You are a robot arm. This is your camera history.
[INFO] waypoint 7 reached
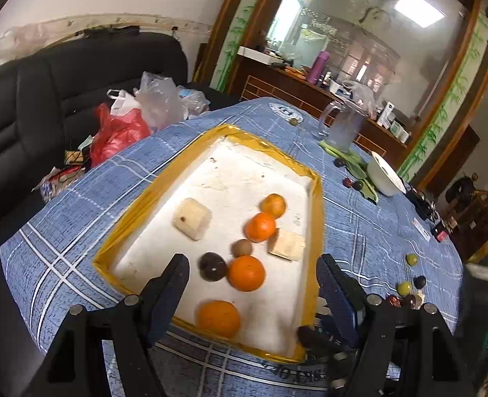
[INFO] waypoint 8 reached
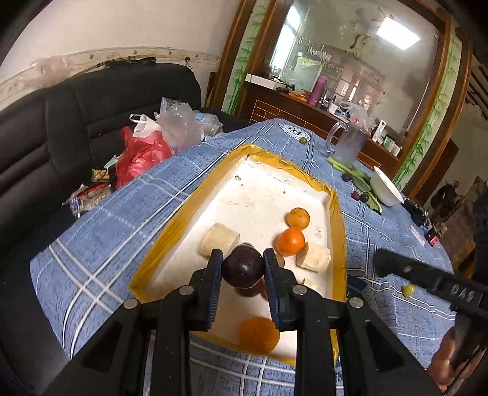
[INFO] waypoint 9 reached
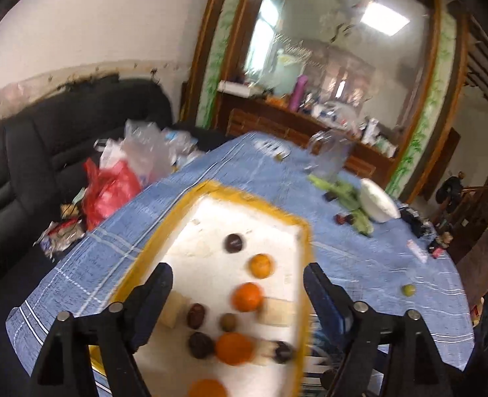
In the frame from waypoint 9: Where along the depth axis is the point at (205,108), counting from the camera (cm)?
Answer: 146.1 cm
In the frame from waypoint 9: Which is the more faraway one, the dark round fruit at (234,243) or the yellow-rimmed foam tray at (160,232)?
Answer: The dark round fruit
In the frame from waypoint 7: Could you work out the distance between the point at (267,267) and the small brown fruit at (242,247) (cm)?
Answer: 4.1 cm
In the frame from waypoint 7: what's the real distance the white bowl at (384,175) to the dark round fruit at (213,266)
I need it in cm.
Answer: 47.3 cm
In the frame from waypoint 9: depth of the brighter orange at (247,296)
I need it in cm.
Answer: 19.3 cm
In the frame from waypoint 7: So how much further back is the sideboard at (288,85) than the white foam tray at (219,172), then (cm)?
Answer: 78.9 cm
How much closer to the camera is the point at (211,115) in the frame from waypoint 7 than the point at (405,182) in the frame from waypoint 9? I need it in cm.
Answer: 69.6 cm
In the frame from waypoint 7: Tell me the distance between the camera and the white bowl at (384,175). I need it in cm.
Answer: 43.9 cm
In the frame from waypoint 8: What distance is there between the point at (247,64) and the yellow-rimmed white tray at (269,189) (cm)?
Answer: 127.2 cm
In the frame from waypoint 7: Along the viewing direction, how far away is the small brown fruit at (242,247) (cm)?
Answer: 21.1 cm
